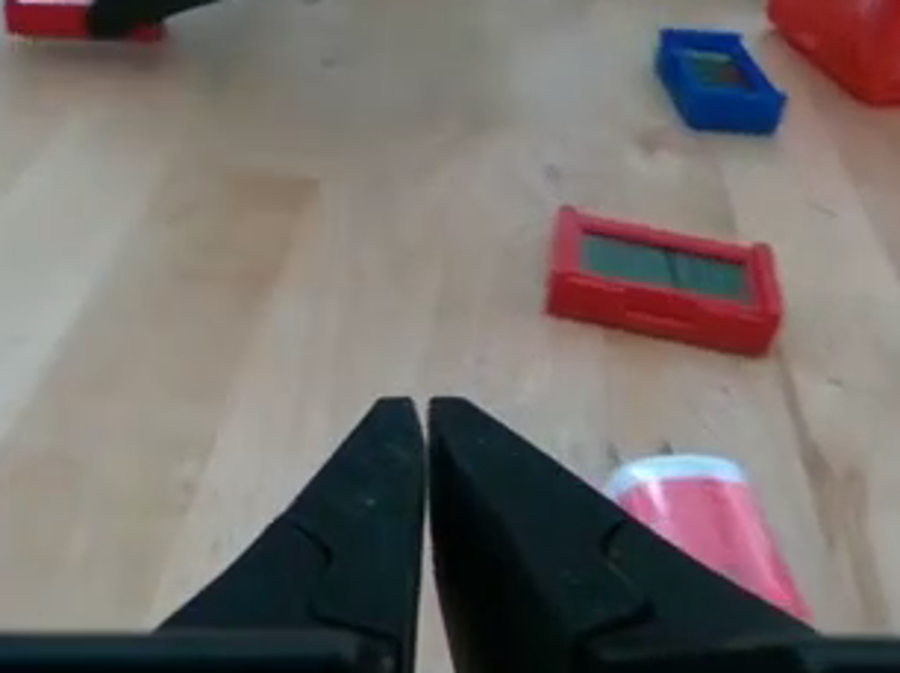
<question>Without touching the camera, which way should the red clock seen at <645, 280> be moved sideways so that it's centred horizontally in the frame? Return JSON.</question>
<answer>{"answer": "left"}</answer>
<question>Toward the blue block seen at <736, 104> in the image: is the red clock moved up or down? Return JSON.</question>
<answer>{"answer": "up"}</answer>
